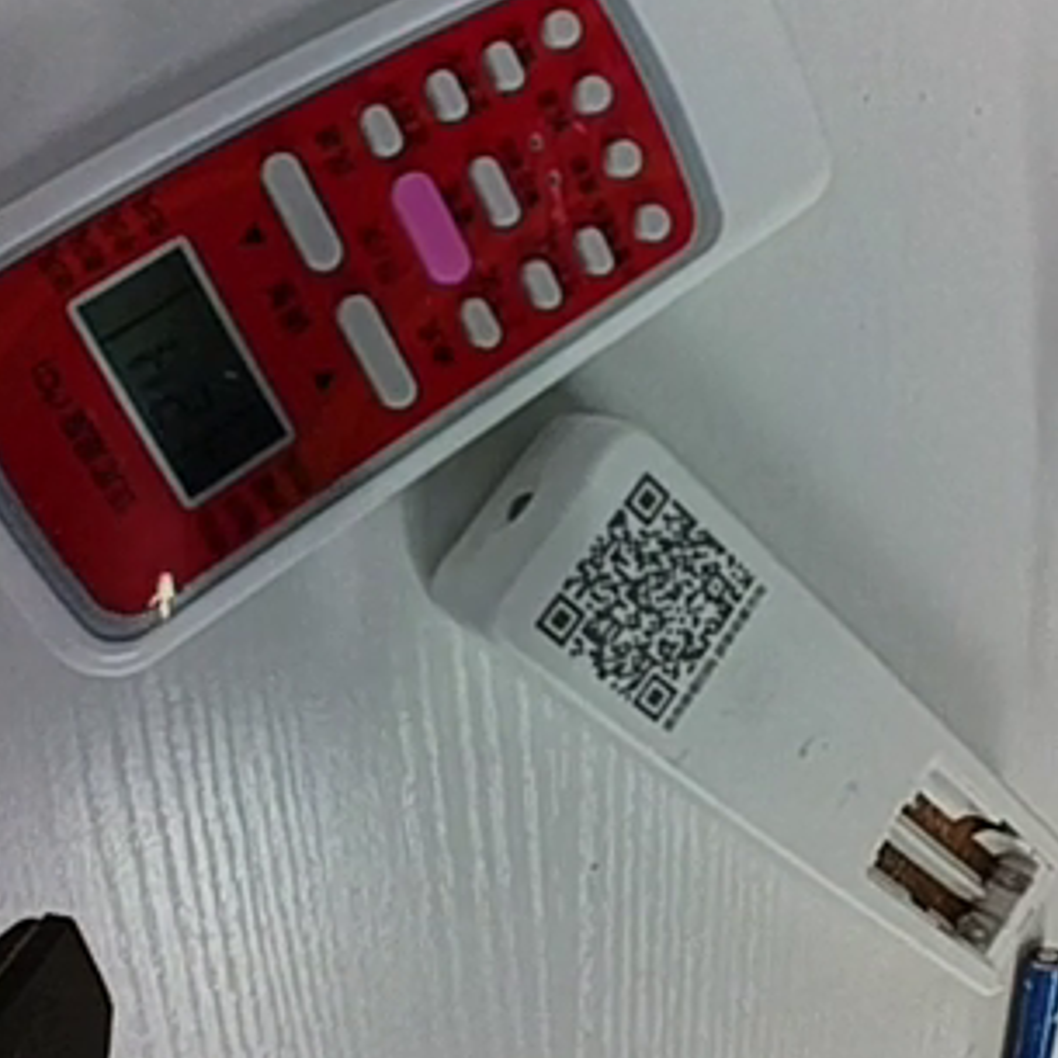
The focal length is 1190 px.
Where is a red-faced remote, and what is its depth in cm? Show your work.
Pixel: (355, 296)
Edge pixels: (253, 78), (478, 428)
Size in the image = sqrt((478 - 253)^2 + (428 - 78)^2) = 416 px
Actual size: about 5.1 cm
Depth = focal length * actual size / size in the image = 1190 * 5.1 / 416 = 14.6 cm
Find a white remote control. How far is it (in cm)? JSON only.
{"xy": [709, 667], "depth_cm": 16.4}
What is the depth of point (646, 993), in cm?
18.8
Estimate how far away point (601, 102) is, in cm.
15.3
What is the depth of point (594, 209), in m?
0.15
